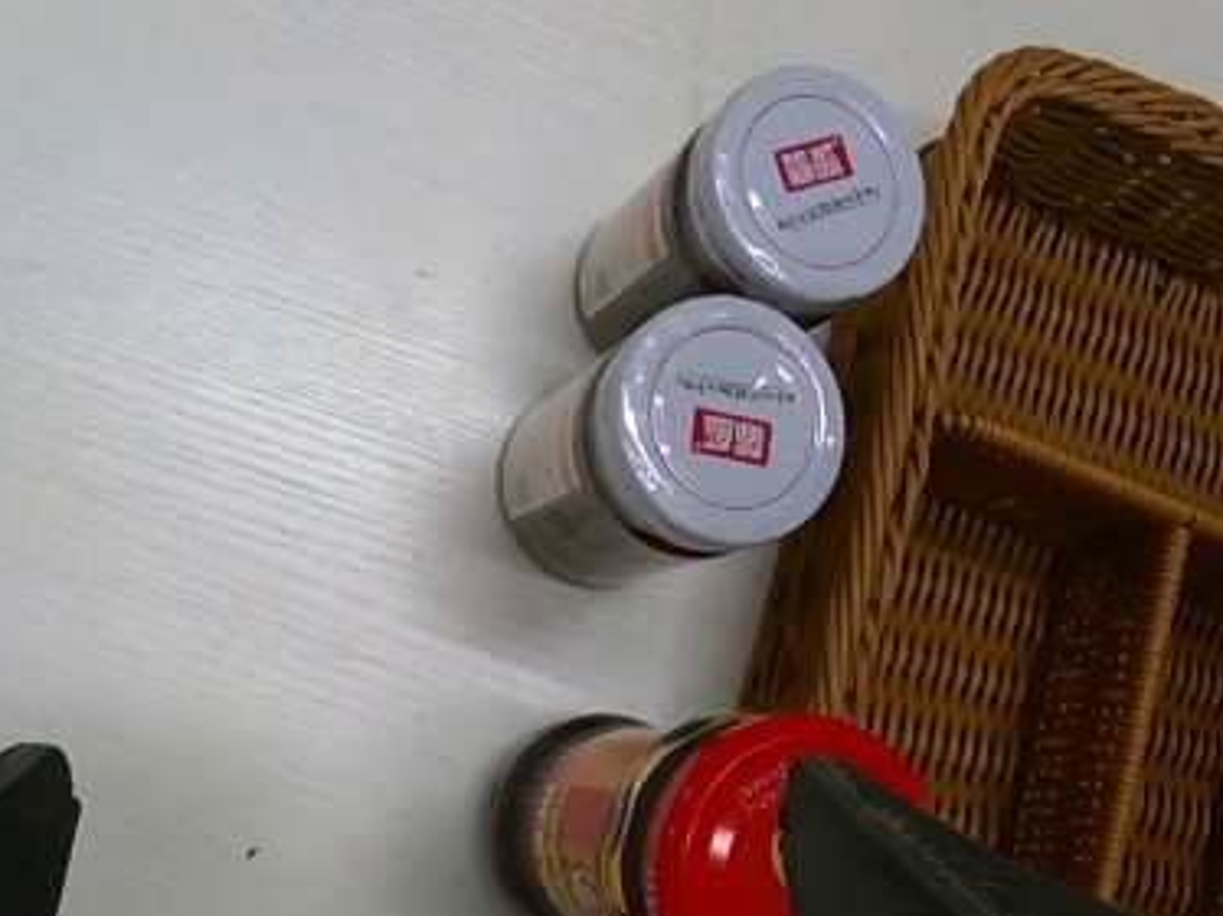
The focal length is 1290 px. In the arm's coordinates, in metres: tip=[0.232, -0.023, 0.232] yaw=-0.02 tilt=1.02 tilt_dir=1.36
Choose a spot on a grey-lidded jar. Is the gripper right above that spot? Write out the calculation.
Grey-lidded jar: pixel (792, 201)
Spot straight below the gripper: (217, 775)
Error right in the image ≈ 0.125 m
Error up in the image ≈ 0.142 m
Image right, in the arm's axes = (cos(yaw), sin(yaw)) = (cos(-0.02), sin(-0.02)) = (1.000, -0.020)
Image up, in the arm's axes = (-sin(yaw), cos(yaw)) = (0.020, 1.000)
Move = error right * image right + error up * image up = 0.125 * (1.000, -0.020) + 0.142 * (0.020, 1.000) = (0.128, 0.139) m
Goal = tip + move = (0.232, -0.023) + (0.128, 0.139) = (0.360, 0.116) m
Length of the move = sqrt(0.128^2 + 0.139^2) = 0.189 m
Lined up (within 0.02 m)? 0.189 >= 0.02, so no
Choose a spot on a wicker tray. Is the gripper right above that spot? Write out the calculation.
Wicker tray: pixel (1113, 574)
Spot straight below the gripper: (217, 775)
Error right in the image ≈ 0.273 m
Error up in the image ≈ 0.064 m
Image right, in the arm's axes = (cos(yaw), sin(yaw)) = (cos(-0.02), sin(-0.02)) = (1.000, -0.020)
Image up, in the arm's axes = (-sin(yaw), cos(yaw)) = (0.020, 1.000)
Move = error right * image right + error up * image up = 0.273 * (1.000, -0.020) + 0.064 * (0.020, 1.000) = (0.274, 0.059) m
Goal = tip + move = (0.232, -0.023) + (0.274, 0.059) = (0.506, 0.036) m
Length of the move = sqrt(0.274^2 + 0.059^2) = 0.280 m
Lined up (within 0.02 m)? 0.280 >= 0.02, so no
